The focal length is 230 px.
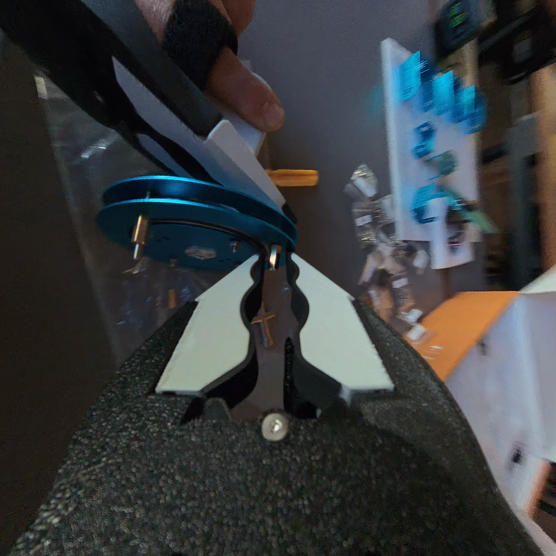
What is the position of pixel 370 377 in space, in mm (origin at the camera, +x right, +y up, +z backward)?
(26, -28, -66)

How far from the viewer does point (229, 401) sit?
7.2cm

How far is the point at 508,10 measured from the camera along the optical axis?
4.576ft

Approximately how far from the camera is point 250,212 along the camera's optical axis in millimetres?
116

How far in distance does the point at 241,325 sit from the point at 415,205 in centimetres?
39.3

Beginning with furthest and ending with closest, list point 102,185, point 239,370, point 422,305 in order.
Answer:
point 422,305
point 102,185
point 239,370

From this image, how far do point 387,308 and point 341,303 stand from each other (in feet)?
0.926

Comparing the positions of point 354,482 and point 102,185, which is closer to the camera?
point 354,482

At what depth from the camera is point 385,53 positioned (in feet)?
1.183

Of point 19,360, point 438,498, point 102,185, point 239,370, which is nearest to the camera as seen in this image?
point 438,498

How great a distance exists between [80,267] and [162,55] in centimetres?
15.2

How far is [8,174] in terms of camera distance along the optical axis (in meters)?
0.153

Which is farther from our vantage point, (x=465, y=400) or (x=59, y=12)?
(x=465, y=400)

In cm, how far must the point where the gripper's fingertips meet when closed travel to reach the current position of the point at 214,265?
6.0

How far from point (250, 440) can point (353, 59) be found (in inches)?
17.89

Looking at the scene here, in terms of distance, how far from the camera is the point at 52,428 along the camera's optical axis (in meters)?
0.157

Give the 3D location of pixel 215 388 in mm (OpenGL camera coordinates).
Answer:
(-17, -30, -64)

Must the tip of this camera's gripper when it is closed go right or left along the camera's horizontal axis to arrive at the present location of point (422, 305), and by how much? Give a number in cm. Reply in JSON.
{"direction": "right", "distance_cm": 24.3}

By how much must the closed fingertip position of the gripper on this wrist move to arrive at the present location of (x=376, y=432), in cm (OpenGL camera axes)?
(2.2, -4.9, 10.2)

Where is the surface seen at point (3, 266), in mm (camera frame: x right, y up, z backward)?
(-176, 7, -150)

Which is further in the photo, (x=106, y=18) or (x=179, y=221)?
(x=179, y=221)

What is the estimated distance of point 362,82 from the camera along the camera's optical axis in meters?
0.336

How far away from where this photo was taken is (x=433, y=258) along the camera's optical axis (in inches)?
16.11

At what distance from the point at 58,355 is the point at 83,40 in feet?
0.583

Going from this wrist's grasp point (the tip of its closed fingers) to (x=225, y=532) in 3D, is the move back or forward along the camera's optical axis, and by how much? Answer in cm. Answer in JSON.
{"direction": "back", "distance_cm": 11.4}

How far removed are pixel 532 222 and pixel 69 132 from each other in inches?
55.63

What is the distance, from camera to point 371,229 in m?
0.333
